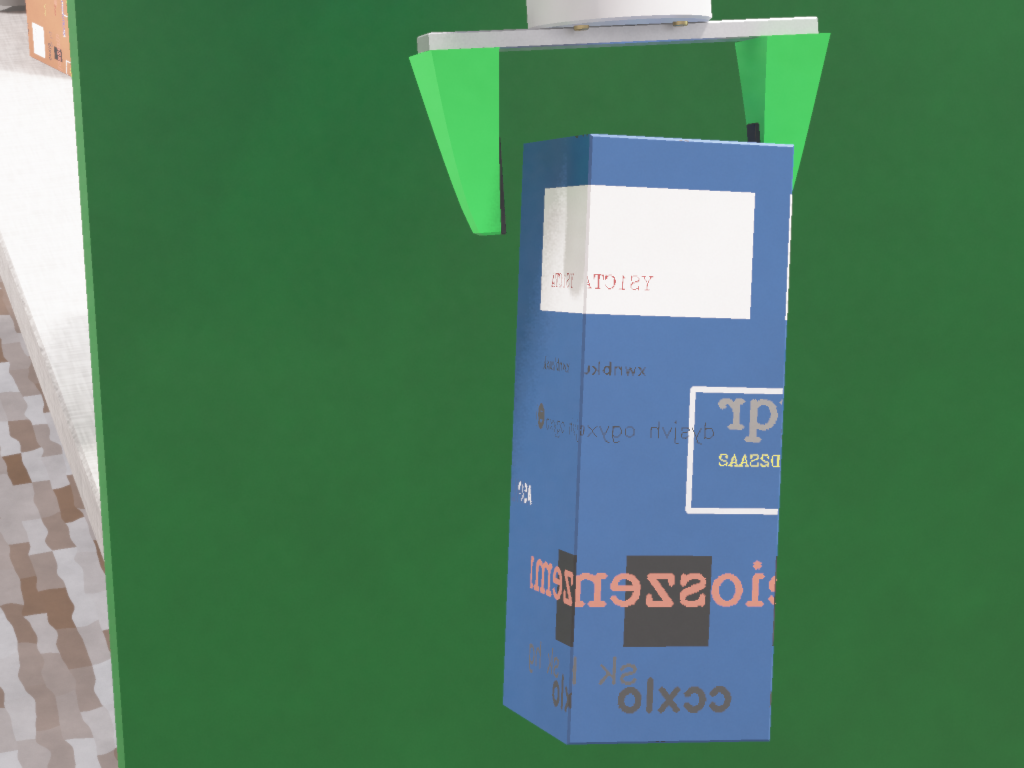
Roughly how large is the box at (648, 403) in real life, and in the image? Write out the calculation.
True size ≈ 19.2 cm
Endpoints: (636, 742), (659, 138)
Apparent size = √((659 − 636)² + (742 − 138)²) = 604 px
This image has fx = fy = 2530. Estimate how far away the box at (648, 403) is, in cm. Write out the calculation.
Depth = focal length × true size ÷ apparent size = 2530 × 19.2 ÷ 604 = 80.4 cm
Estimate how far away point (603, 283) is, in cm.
79.6
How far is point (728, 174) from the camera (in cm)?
80.5
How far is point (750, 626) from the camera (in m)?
0.815
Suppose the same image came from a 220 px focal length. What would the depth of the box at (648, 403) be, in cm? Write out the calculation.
Depth = focal length × true size ÷ apparent size = 220 × 19.2 ÷ 604 = 7.0 cm
